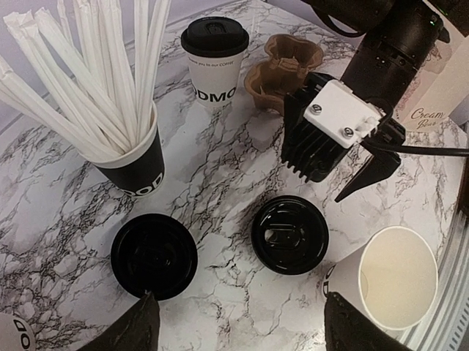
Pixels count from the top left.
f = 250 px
If the image is covered over from the bottom upward, is the marble hidden before the black lid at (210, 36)?
yes
Listing them left to right as the camera sees them, which should I name first, the black lid or the marble?
the marble
Would moving the marble leftward in the camera view bring it horizontally closer to the black lid?
no
Compared with the marble, does the black lid have more room between it and the photo's bottom edge?
yes
